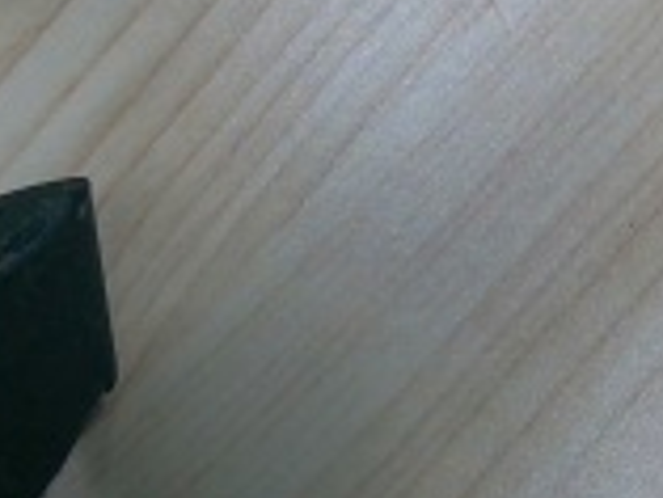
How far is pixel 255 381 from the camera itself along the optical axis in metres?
0.101

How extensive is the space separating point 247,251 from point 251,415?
0.063 ft

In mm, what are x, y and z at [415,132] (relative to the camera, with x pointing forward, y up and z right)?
(111, 14, 11)

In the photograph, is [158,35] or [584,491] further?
[158,35]

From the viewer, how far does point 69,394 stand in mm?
86

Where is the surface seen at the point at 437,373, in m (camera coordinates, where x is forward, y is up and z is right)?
(0.099, -0.014, 0.012)

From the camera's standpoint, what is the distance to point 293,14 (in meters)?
0.119

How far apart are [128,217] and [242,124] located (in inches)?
0.69

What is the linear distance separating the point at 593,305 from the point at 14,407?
6.0 centimetres

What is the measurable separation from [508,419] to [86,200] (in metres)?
0.048

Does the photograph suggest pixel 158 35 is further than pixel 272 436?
Yes

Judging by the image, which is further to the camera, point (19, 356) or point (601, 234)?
point (601, 234)

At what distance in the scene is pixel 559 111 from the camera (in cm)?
11.0

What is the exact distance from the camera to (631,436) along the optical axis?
9.4 cm

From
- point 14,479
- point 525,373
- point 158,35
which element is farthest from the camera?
point 158,35

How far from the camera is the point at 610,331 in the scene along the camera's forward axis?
99 mm

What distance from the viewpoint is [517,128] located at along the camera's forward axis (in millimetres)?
110

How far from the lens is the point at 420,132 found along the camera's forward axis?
111mm

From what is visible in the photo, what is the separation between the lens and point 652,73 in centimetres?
11.2

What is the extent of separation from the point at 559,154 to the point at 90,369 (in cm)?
5.8

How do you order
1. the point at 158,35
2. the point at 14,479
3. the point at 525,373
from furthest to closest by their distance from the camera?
the point at 158,35 > the point at 525,373 > the point at 14,479

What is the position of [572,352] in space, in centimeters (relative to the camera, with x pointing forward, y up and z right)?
(9.9, -1.1, 2.7)

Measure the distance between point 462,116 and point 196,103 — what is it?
3.3 cm
